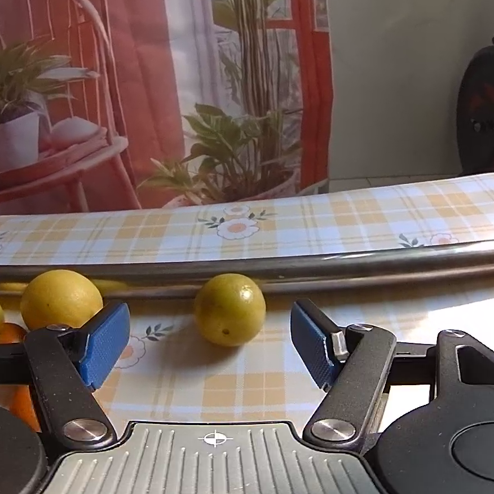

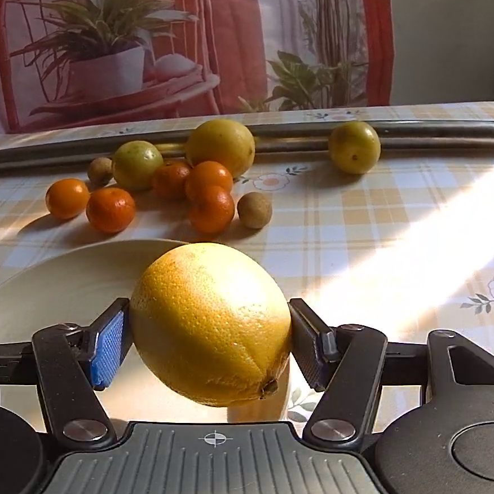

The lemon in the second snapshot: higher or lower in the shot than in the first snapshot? higher
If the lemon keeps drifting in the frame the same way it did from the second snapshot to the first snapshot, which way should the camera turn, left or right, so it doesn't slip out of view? left
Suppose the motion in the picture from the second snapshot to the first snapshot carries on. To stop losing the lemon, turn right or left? left
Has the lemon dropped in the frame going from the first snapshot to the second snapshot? no
